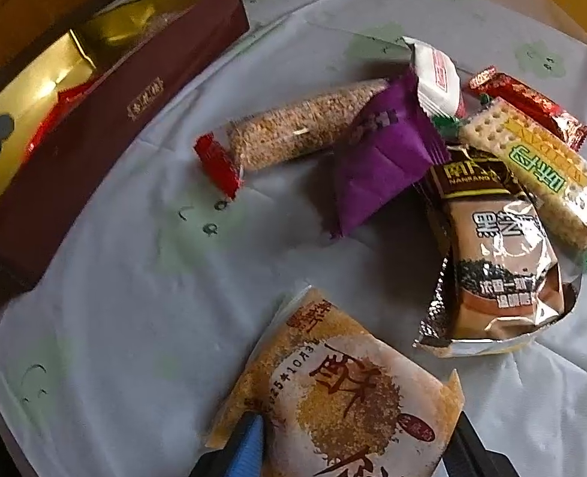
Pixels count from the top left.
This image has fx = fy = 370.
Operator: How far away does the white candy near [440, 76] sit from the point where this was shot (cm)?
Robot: About 18.7 centimetres.
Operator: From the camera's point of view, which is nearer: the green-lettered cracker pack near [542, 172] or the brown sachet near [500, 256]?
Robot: The brown sachet.
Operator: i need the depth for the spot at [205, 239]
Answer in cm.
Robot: About 17.5 centimetres.
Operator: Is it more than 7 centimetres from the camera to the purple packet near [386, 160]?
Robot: Yes.
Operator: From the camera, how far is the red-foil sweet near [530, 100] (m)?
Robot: About 0.185 metres.
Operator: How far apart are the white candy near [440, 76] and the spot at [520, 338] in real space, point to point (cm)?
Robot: About 15.2 centimetres.
